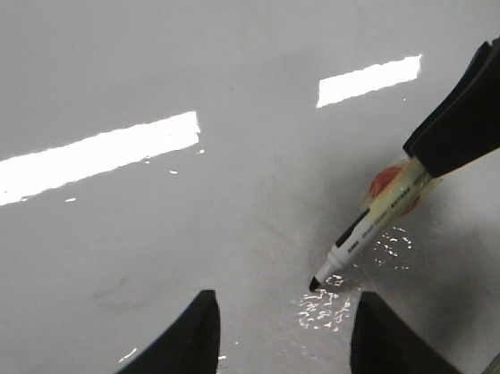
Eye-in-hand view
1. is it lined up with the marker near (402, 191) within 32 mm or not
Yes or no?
No
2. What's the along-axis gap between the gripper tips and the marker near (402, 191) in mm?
134 mm
